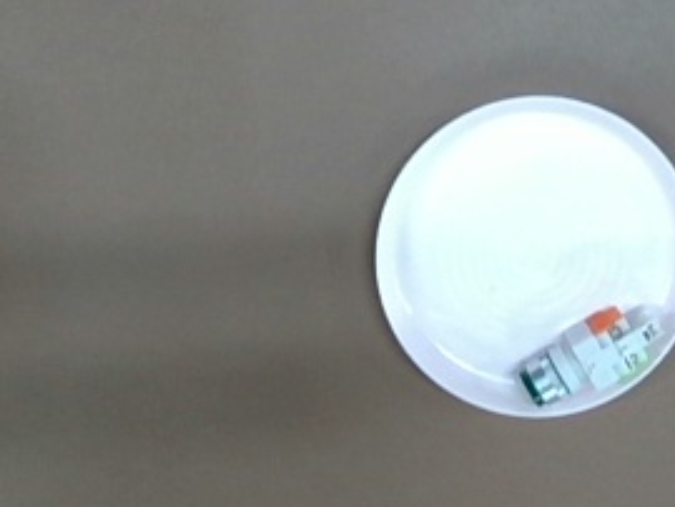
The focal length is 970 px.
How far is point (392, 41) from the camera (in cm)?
56.2
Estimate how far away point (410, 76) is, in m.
0.563
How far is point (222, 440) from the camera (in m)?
0.588
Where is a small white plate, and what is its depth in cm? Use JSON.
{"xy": [538, 212], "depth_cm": 56.5}
